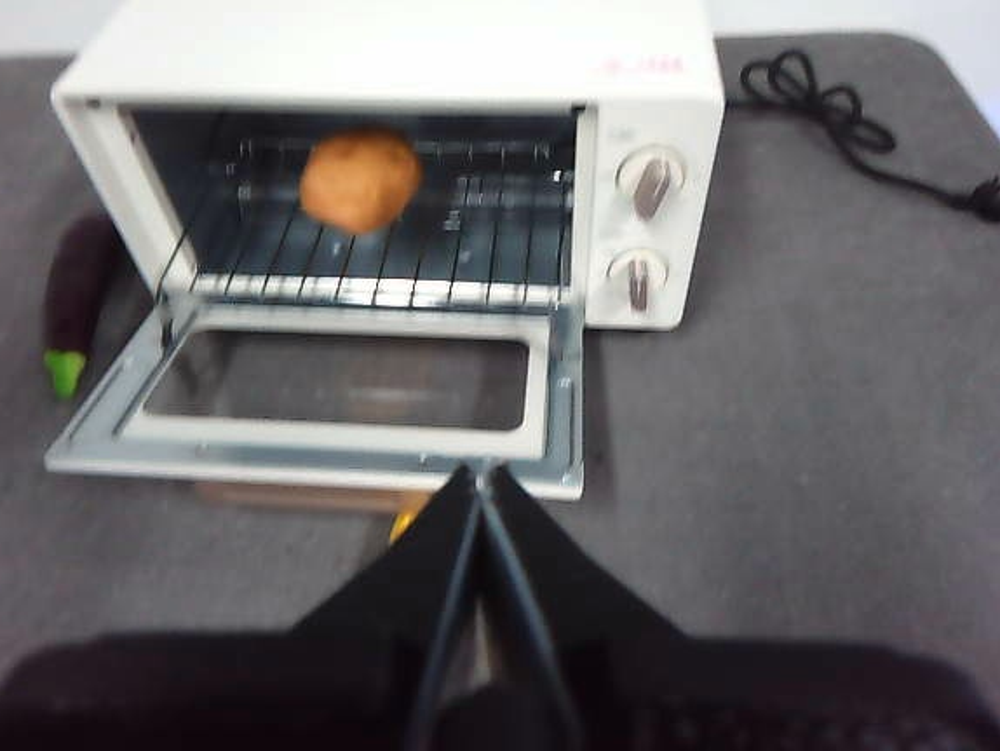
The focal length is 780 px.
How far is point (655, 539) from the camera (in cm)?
45.4
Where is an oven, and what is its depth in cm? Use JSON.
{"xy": [305, 354], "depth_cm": 55.6}
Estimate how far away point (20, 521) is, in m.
0.472
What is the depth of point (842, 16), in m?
0.824
